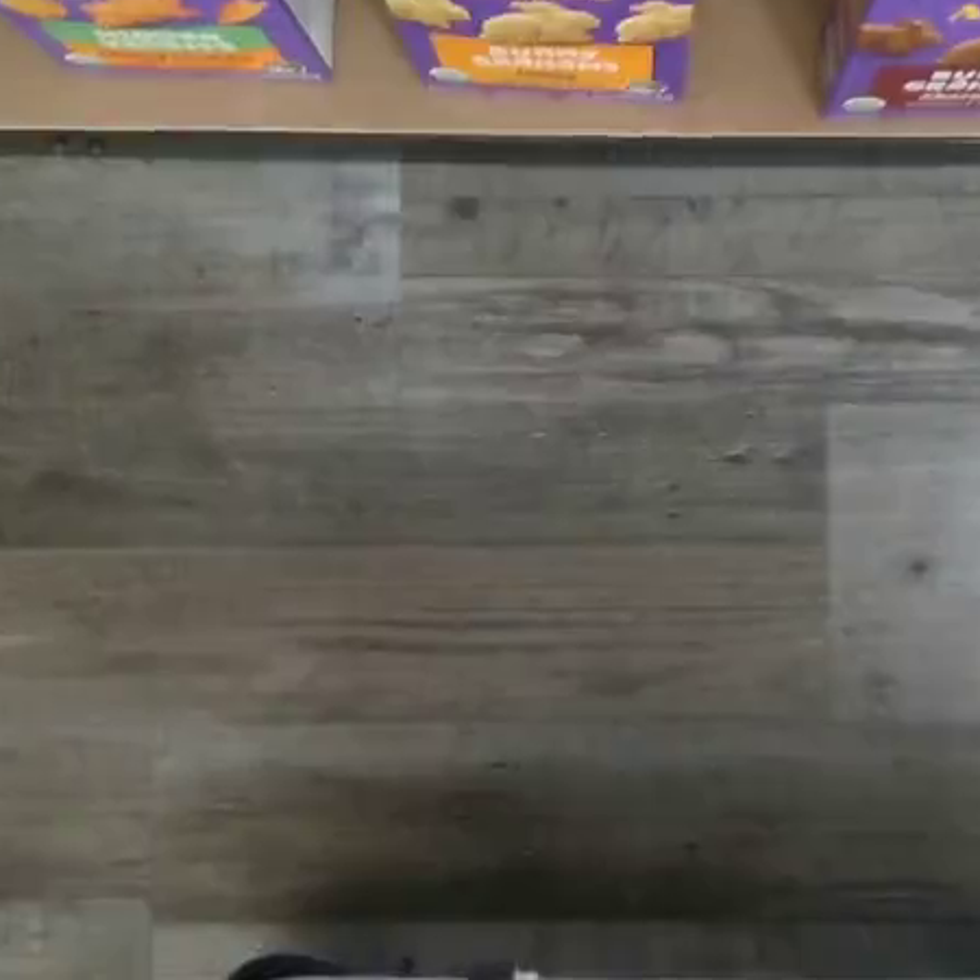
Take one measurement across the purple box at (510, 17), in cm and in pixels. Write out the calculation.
Physical size ≈ 13.5 cm
Edges: (395, 17), (693, 17)
Apparent size = 693 - 395 = 298 px
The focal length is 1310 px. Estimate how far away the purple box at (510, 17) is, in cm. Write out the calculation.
Distance = focal length * physical size / apparent size = 1310 * 13.5 / 298 = 59.3 cm
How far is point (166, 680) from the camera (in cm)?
75.2
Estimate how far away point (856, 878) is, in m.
0.74
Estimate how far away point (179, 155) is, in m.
0.77
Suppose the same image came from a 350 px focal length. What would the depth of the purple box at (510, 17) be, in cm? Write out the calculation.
Distance = focal length * physical size / apparent size = 350 * 13.5 / 298 = 15.9 cm
